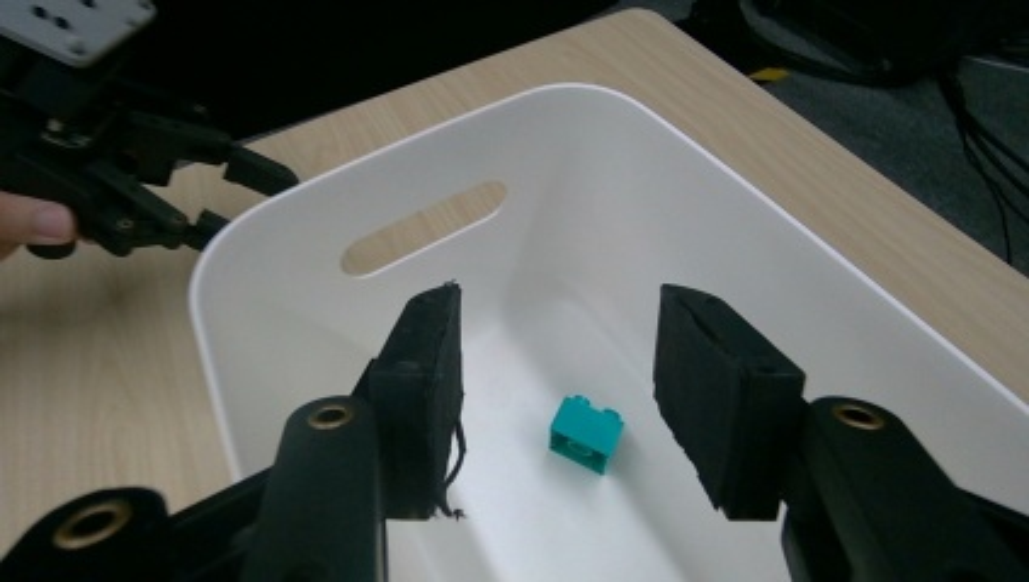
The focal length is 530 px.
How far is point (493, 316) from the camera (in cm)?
31.7
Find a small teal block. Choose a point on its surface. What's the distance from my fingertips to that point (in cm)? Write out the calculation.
Where the fingertips would meet: pixel (555, 321), depth ~ 11.2 cm
Small teal block: pixel (583, 428), depth ~ 25.7 cm
Forward = object depth - fingertip depth = 25.7 - 11.2 = 14.5 cm
Right of the fingertips ~ 2.5 cm
Down from the fingertips ~ 6.1 cm
Straight-line distance = sqrt(forward**2 + right**2 + down**2) = sqrt(14.5**2 + 2.5**2 + 6.1**2) = 15.9 cm
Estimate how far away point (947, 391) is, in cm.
15.3
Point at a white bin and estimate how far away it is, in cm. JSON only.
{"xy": [627, 214], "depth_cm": 24.8}
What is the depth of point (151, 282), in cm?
35.7
